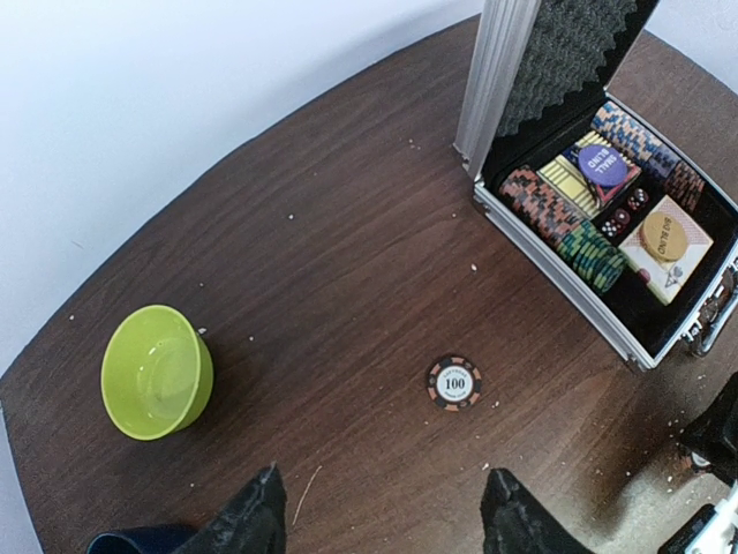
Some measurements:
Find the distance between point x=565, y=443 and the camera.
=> 0.254 metres
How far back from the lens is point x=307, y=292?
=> 0.335 metres
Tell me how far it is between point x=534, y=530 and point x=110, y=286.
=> 0.470 metres
